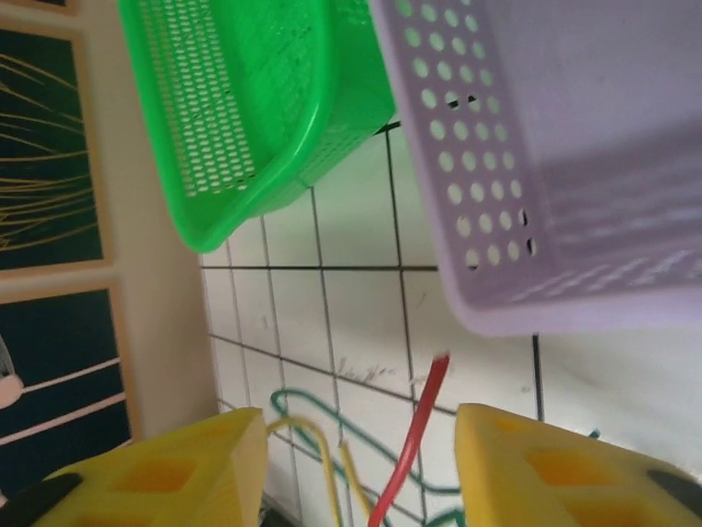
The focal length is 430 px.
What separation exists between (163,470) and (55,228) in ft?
2.111

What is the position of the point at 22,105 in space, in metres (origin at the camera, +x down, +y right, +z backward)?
(-0.214, -0.433, -0.565)

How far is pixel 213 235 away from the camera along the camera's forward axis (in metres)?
0.327

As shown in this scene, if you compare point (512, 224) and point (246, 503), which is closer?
point (246, 503)

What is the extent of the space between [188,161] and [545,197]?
0.317 metres

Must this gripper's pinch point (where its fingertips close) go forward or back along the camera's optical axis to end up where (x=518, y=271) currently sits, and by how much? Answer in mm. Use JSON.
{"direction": "forward", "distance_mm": 107}

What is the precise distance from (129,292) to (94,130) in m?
0.239

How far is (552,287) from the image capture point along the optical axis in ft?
0.576

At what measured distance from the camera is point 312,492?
1.532 feet

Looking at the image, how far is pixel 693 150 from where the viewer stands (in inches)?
6.83

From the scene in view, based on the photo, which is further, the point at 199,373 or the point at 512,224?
the point at 199,373

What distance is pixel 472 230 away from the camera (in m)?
0.189

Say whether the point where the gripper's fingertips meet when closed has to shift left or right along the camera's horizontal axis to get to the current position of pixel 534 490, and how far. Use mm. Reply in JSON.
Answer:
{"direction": "right", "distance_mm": 23}

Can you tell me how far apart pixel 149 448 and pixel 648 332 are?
212 mm

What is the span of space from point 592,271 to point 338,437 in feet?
0.973

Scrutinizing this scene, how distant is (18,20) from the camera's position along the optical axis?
1.846 ft

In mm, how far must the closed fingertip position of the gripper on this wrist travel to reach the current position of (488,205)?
137

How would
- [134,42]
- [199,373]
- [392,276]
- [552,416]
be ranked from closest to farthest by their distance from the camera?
[552,416], [392,276], [134,42], [199,373]

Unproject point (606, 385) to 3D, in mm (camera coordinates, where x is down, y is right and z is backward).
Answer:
(59, 128, -215)

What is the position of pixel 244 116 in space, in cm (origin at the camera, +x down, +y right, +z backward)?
(-15.1, -10.7, -43.3)

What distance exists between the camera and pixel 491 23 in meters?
0.227

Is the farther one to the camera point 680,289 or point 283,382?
point 283,382

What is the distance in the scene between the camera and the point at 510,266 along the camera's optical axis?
0.198 m

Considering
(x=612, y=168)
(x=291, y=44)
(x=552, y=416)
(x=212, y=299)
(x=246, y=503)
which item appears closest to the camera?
(x=246, y=503)

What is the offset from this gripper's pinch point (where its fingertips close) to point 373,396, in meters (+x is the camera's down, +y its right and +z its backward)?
(0.073, 0.017, -0.267)

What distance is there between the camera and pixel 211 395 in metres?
0.723
